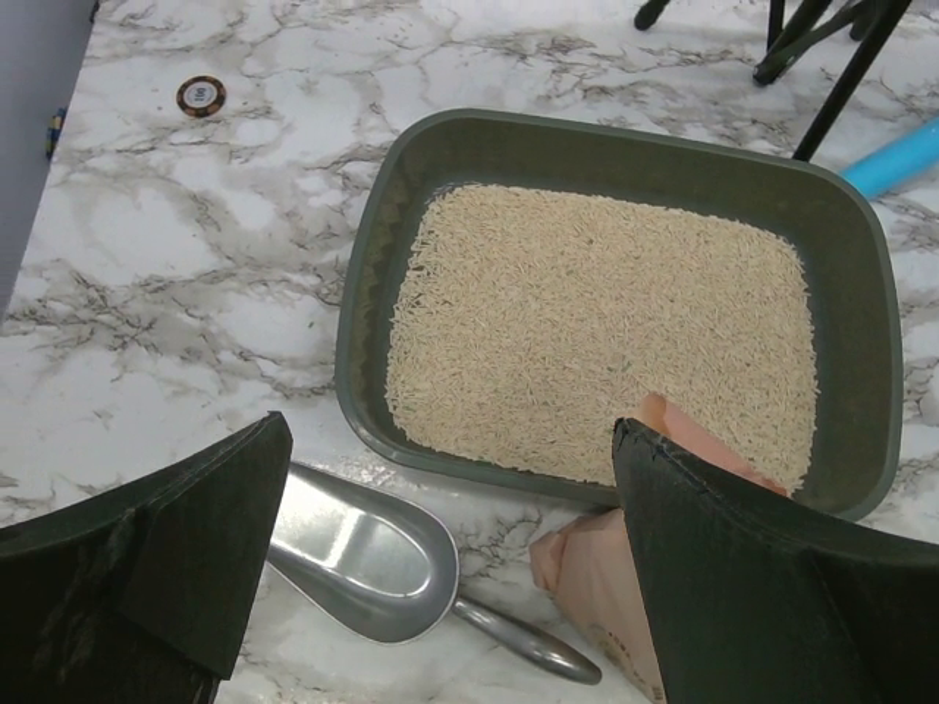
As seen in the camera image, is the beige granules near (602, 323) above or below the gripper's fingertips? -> Above.
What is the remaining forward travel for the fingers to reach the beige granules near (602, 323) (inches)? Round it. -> 8 inches.
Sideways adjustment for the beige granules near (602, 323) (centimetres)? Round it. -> 10 centimetres right.
